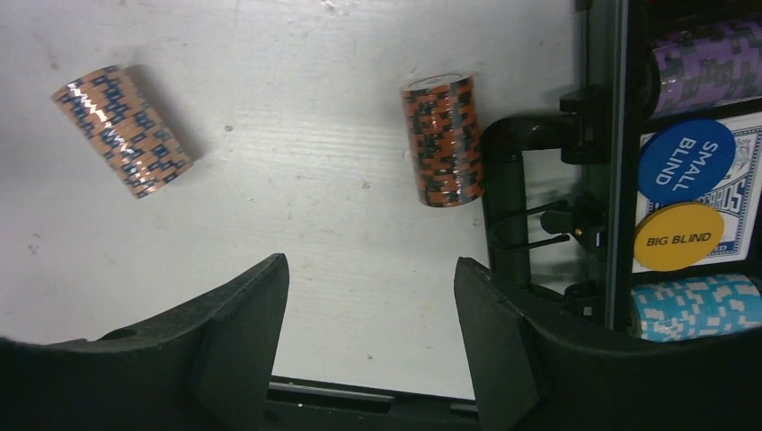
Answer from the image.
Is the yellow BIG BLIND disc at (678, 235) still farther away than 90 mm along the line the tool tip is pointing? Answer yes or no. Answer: No
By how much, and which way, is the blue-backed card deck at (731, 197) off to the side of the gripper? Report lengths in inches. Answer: Roughly 8.0 in to the right for the blue-backed card deck at (731, 197).
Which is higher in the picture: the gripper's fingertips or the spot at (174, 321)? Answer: The gripper's fingertips are higher in the picture.
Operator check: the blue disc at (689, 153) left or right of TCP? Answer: The blue disc at (689, 153)? right.
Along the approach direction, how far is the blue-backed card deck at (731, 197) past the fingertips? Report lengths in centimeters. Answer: Looks like 6.5 cm.
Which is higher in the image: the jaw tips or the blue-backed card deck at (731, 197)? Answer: The blue-backed card deck at (731, 197) is higher in the image.
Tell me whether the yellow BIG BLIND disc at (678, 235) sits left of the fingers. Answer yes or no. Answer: No
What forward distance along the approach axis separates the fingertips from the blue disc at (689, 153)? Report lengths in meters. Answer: Approx. 0.072 m.
